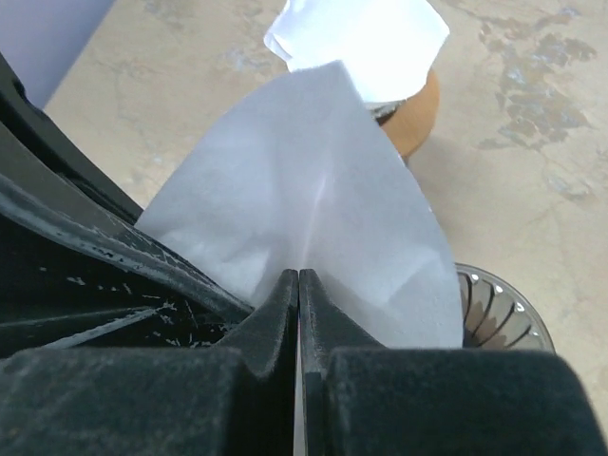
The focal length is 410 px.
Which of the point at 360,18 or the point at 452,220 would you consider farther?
the point at 452,220

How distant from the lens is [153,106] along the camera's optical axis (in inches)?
20.73

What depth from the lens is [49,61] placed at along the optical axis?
567mm

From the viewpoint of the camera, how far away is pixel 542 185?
43.0 centimetres

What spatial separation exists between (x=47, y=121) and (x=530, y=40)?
20.91 inches

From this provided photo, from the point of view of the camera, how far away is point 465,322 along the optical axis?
0.272 metres

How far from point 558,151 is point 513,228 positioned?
9.9 cm

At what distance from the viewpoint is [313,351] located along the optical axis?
3.02 inches

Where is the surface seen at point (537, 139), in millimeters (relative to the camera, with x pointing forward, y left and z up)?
(443, -251, 95)

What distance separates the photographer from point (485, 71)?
47.1 centimetres

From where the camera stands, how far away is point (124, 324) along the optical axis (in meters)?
0.092

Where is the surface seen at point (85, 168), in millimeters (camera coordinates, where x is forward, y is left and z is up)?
(93, 50, 13)

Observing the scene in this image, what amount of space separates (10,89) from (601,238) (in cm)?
48.5

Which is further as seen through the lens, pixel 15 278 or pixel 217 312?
pixel 217 312

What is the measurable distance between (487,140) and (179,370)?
1.573 feet

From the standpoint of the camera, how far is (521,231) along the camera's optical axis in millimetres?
422

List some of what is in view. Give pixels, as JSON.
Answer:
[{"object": "filter", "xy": [311, 190]}, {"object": "clear ribbed cone", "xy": [501, 309]}]
